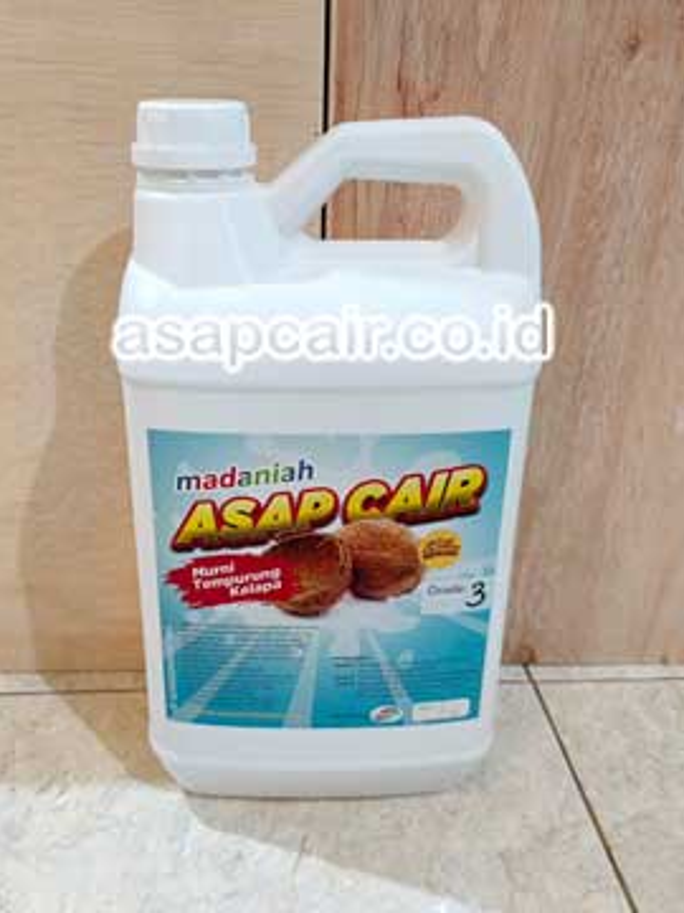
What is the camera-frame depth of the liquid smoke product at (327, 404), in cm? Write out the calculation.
Edges: (345, 124), (301, 797)
True span across the view ≈ 32.3 cm
Span in the image = √((345 − 301)² + (797 − 124)²) = 674 px
Focal length ≈ 810 px
Depth = focal length × true span ÷ span in the image = 810 × 32.3 ÷ 674 = 38.8 cm
